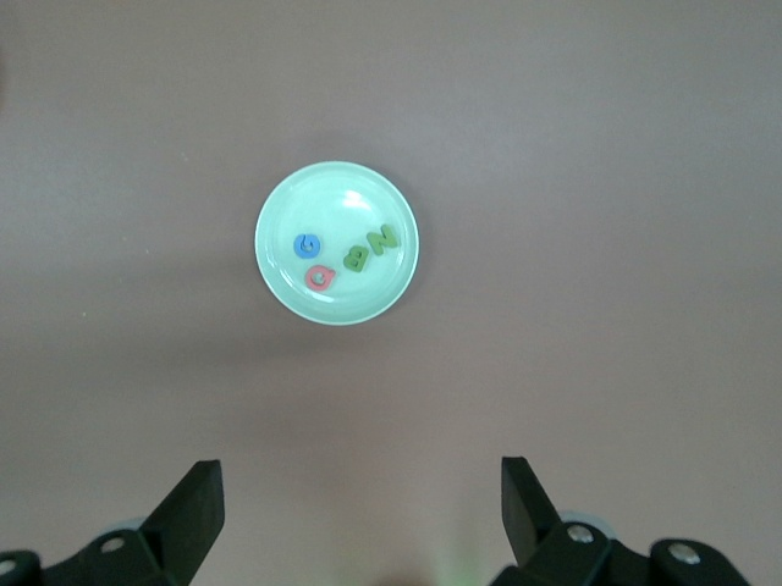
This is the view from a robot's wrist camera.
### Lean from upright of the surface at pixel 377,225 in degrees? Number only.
85

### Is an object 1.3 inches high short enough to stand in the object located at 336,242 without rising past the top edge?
no

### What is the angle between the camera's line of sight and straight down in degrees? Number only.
11

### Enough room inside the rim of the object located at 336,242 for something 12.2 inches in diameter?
no

